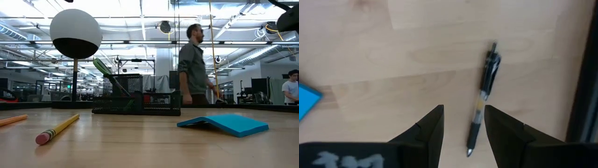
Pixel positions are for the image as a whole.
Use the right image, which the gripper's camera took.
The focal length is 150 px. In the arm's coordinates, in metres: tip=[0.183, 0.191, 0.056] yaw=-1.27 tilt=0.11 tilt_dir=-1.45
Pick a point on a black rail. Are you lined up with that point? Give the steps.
Black rail: at (584, 93)
Going straight down, the gripper lands at: (452, 80)
Offset right in the image ≈ 0.153 m
Offset up in the image ≈ -0.016 m
Image right, in the arm's axes = (cos(yaw), sin(yaw)) = (cos(-1.27), sin(-1.27)) = (0.296, -0.955)
Image up, in the arm's axes = (-sin(yaw), cos(yaw)) = (0.955, 0.296)
Move = offset right * image right + offset up * image up = 0.153 * (0.296, -0.955) + (-0.016) * (0.955, 0.296) = (0.030, -0.151) m
Target = tip + move = (0.183, 0.191) + (0.030, -0.151) = (0.213, 0.040) m
Length of the move = sqrt(0.030^2 + (-0.151)^2) = 0.154 m
Lined up (within 0.02 m)? 0.154 >= 0.02, so no
